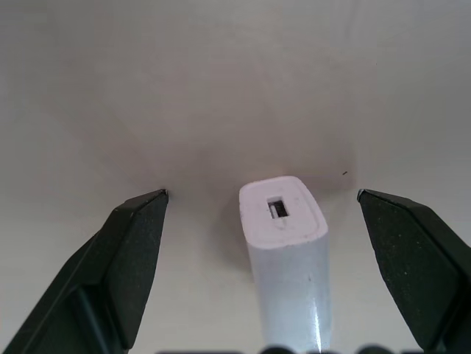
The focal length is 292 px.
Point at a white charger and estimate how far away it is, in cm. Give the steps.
Position in the image: (283, 237)
Endpoints: (253, 272), (328, 258)
Span in the image = √((328 - 253)² + (272 - 258)²) = 76 px
Actual span ≈ 2.2 cm
Distance = focal length · actual span / span in the image = 292 · 2.2 / 76 = 8.5 cm
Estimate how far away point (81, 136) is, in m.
0.089
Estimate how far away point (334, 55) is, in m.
0.083
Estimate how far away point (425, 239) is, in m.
0.068
